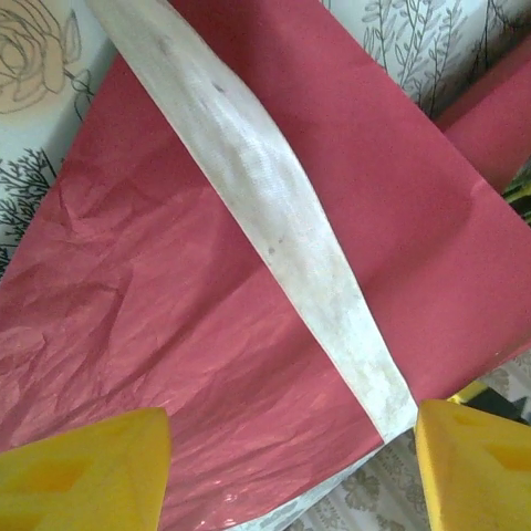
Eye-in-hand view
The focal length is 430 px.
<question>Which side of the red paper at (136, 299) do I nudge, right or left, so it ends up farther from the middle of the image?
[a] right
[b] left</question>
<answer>[a] right</answer>
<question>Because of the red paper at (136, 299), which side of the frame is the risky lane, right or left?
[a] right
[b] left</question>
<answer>[b] left</answer>
